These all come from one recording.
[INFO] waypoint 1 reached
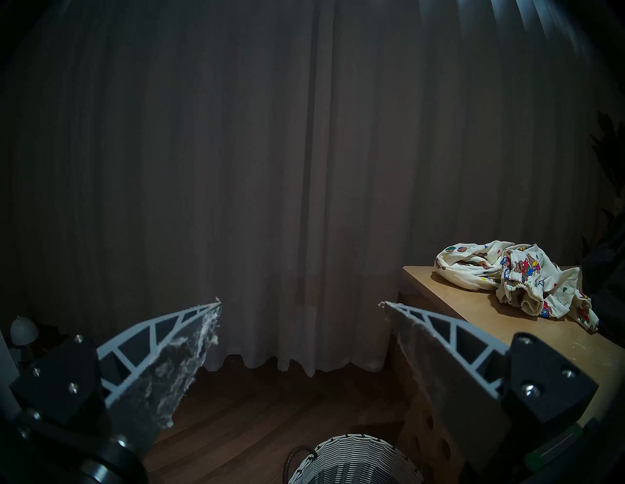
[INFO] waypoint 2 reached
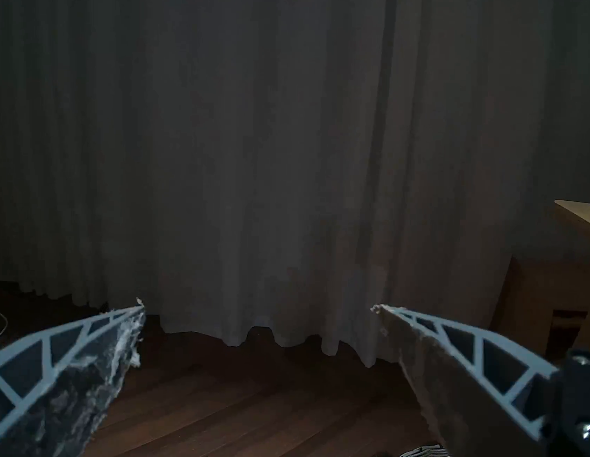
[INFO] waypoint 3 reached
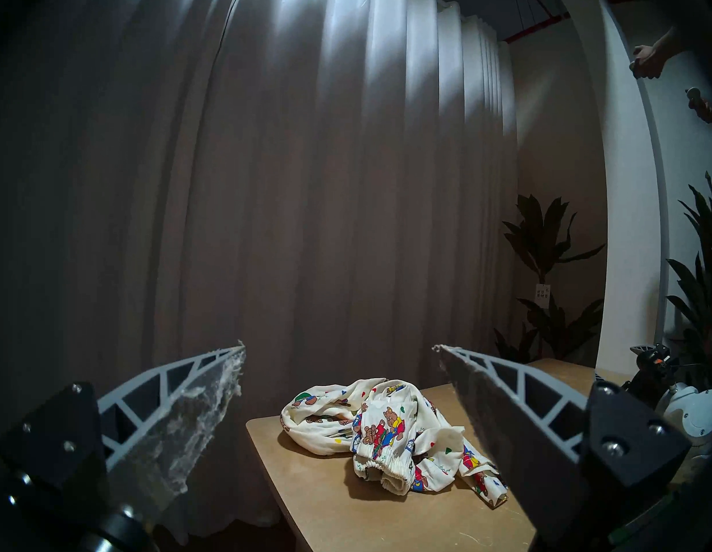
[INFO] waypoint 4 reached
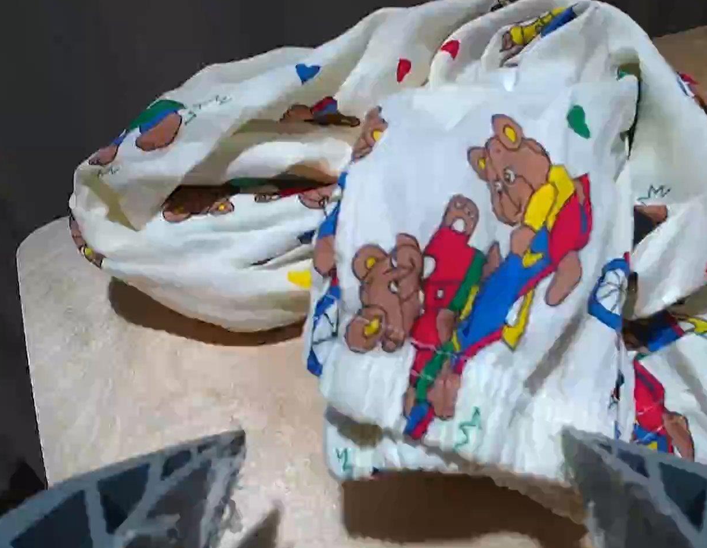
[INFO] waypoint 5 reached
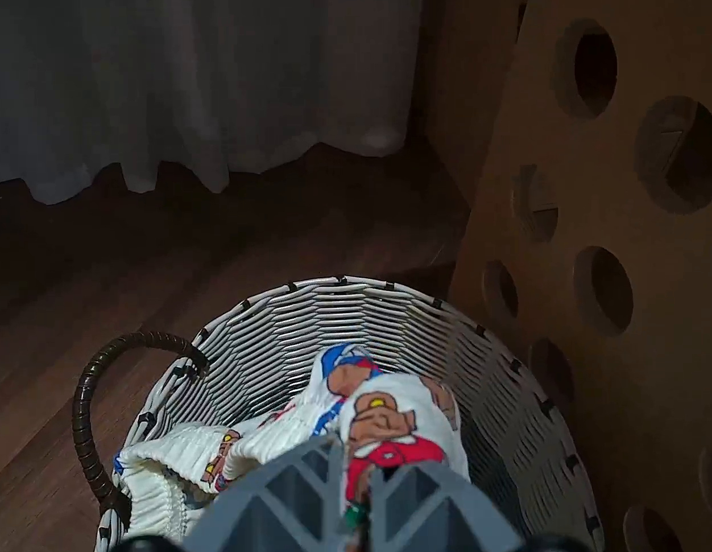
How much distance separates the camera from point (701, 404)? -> Looking through the camera, point (701, 404) is about 266 mm away.
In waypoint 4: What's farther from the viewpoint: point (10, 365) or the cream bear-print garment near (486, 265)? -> From the camera's viewpoint, the farther of point (10, 365) and the cream bear-print garment near (486, 265) is point (10, 365).
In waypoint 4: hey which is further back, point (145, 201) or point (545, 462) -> Between point (145, 201) and point (545, 462), the object deeper in the scene is point (145, 201).
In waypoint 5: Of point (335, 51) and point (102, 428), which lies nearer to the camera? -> The nearer to the camera, of point (335, 51) and point (102, 428), is point (102, 428).
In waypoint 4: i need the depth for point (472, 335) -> Seen from the camera, point (472, 335) lies at a depth of 109 mm.
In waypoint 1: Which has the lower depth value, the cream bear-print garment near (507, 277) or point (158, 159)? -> Looking at the cream bear-print garment near (507, 277) and point (158, 159), the camera sits closer to the cream bear-print garment near (507, 277).
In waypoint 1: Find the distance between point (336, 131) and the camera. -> From where the picture was taken, point (336, 131) is about 933 mm away.
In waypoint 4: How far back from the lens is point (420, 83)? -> By my estimate, point (420, 83) is 220 mm from the camera.
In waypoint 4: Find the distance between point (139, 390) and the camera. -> The camera sees point (139, 390) at a depth of 195 mm.
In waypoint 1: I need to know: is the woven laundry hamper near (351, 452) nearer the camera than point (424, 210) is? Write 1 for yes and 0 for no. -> 1
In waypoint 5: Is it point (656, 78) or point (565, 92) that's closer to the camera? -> Comparing how far point (656, 78) and point (565, 92) are from the camera, the nearer is point (656, 78).
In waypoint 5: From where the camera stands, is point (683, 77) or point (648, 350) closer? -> The nearer to the camera, of point (683, 77) and point (648, 350), is point (683, 77).
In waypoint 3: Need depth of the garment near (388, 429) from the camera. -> The depth of the garment near (388, 429) is 329 mm.
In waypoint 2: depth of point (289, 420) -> From where the picture was taken, point (289, 420) is about 963 mm away.
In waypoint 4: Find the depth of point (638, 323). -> The distance from the camera to point (638, 323) is 160 mm.
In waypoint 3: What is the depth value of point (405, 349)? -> The range from the camera to point (405, 349) is 1308 mm.
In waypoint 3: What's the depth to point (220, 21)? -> Looking through the camera, point (220, 21) is about 815 mm away.
